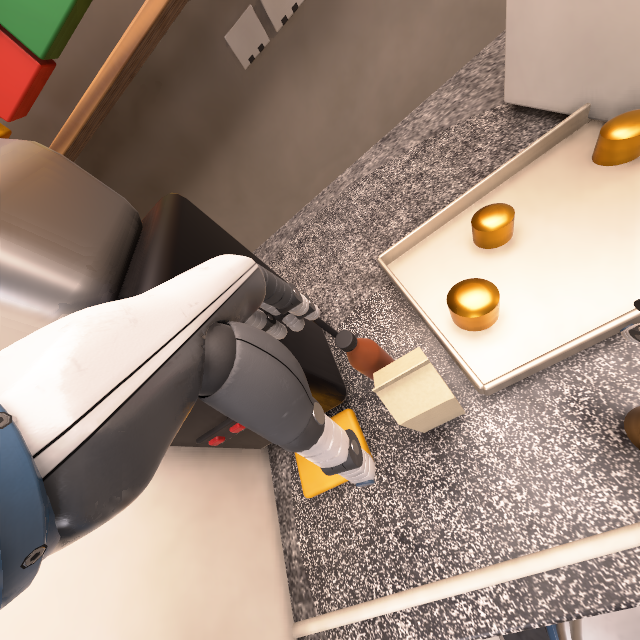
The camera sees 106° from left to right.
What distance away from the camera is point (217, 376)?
0.095 m

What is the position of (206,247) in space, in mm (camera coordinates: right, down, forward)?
(-195, -125, 412)

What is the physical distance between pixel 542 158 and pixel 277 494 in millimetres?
1026

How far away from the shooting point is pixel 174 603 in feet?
1.133

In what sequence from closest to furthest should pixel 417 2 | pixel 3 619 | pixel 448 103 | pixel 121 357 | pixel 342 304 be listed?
pixel 121 357 → pixel 3 619 → pixel 342 304 → pixel 448 103 → pixel 417 2

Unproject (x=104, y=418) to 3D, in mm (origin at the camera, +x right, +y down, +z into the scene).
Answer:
(-54, 25, 60)

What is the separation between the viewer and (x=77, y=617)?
0.276 meters

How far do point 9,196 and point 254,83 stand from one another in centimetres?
141.4

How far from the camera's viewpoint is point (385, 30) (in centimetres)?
119.3

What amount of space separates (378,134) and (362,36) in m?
0.434

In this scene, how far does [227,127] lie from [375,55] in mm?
859

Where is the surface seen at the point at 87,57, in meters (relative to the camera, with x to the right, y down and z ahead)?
(-0.963, -1.087, 0.992)

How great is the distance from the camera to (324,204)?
1.022 meters

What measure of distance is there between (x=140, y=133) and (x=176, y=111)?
21.4 cm

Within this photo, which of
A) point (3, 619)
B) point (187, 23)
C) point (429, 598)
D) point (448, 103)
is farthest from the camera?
point (187, 23)

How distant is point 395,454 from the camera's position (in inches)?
19.13

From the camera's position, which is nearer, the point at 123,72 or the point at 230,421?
the point at 230,421

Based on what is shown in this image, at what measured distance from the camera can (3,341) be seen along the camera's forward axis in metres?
0.252

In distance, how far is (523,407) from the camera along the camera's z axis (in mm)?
411

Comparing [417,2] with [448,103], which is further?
[417,2]

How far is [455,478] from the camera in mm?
420

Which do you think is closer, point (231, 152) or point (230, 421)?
point (230, 421)

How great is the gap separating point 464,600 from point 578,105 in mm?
985
